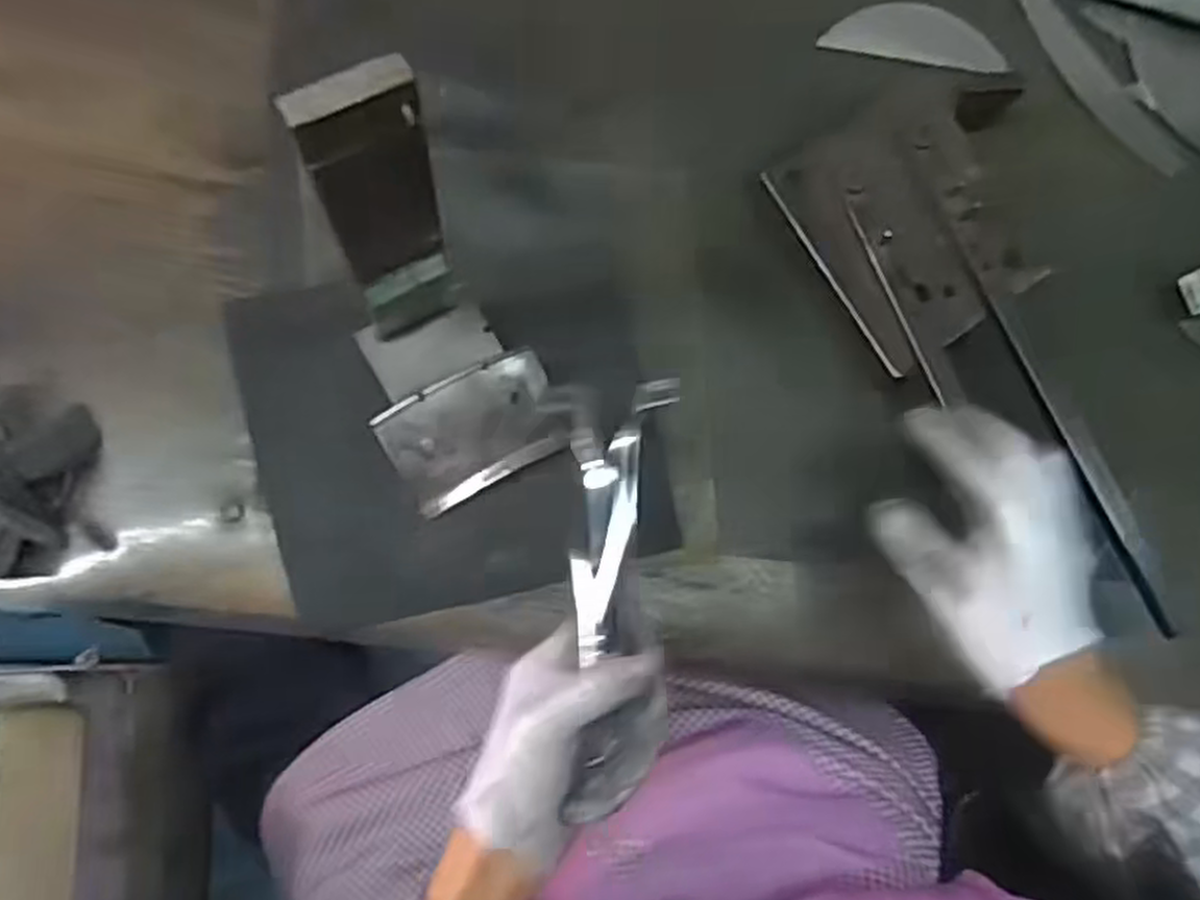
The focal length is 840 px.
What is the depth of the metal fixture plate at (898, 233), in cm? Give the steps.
Opposite edges: (792, 233), (1019, 87)
Physical span ≈ 15.4 cm
Span in the image = √((1019 - 792)² + (233 - 87)²) = 270 px
Depth = focal length · physical span / span in the image = 840 · 15.4 / 270 = 47.9 cm
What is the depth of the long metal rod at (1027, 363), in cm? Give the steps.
Opposite edges: (909, 132), (1178, 635)
Physical span ≈ 33.2 cm
Span in the image = √((1178 - 909)² + (635 - 132)²) = 570 px
Depth = focal length · physical span / span in the image = 840 · 33.2 / 570 = 48.9 cm
